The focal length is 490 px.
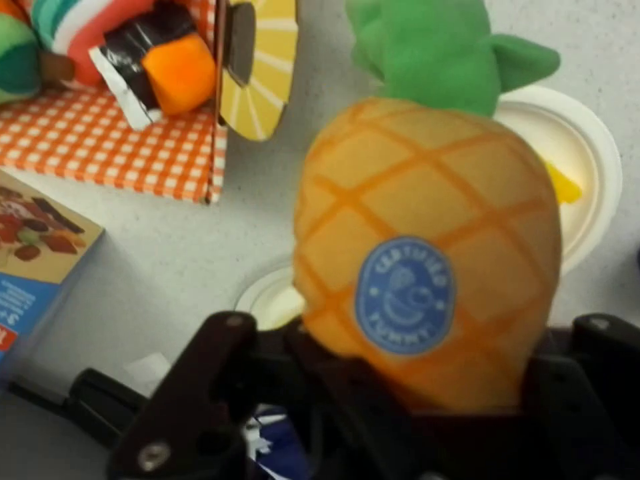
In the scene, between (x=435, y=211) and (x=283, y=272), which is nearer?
(x=435, y=211)

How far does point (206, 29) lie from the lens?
0.284m

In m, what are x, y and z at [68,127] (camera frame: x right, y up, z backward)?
(-0.149, 0.066, -0.286)

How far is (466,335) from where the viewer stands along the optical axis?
4.17 inches

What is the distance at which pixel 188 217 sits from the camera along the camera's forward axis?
388 millimetres

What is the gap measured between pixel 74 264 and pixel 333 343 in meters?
0.306

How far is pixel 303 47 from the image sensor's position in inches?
12.15

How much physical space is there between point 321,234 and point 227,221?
0.282 m

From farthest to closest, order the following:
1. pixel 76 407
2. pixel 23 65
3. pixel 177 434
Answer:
pixel 76 407
pixel 23 65
pixel 177 434

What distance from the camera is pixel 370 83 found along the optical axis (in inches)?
12.49

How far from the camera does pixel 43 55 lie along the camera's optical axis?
0.281 meters

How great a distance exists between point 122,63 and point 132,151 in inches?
1.89

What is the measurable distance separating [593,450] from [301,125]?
0.286 m

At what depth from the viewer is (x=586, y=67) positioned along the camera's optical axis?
303 mm

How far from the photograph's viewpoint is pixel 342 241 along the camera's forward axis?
0.369 ft

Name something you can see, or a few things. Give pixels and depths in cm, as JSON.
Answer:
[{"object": "pineapple plushie", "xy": [445, 221], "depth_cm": 10.6}]

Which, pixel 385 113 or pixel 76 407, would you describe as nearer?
pixel 385 113

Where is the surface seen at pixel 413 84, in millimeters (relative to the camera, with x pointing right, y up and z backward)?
(25, 41, -130)
